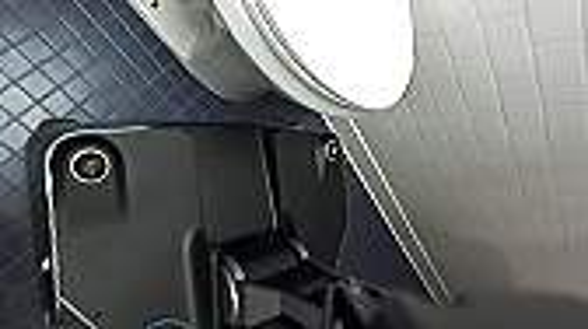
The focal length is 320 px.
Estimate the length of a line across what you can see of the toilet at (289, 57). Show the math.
True size ≈ 57.1 cm
Endpoints: (180, 57), (411, 57)
Size in pixels = 411 − 180 = 231 px
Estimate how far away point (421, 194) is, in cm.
124.5
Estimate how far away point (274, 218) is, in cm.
73.6
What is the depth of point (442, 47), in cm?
73.8
